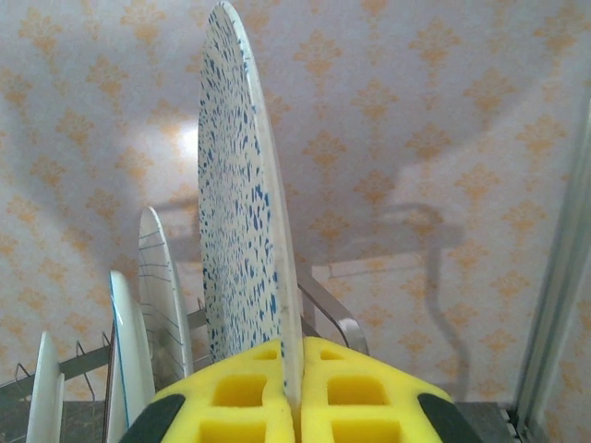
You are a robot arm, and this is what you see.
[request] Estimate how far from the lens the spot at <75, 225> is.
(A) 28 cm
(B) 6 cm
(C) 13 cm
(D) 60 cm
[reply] D
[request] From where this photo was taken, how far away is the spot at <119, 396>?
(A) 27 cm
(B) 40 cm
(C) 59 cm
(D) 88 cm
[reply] A
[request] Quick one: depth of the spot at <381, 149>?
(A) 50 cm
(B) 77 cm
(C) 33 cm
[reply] A
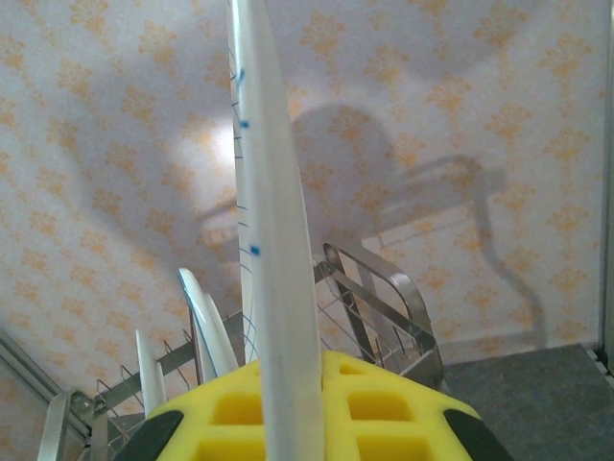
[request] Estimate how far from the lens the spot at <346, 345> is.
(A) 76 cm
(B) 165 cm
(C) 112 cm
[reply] A
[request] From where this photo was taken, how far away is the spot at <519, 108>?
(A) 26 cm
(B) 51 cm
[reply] B
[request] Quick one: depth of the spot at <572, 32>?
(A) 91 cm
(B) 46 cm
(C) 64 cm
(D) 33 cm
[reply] B
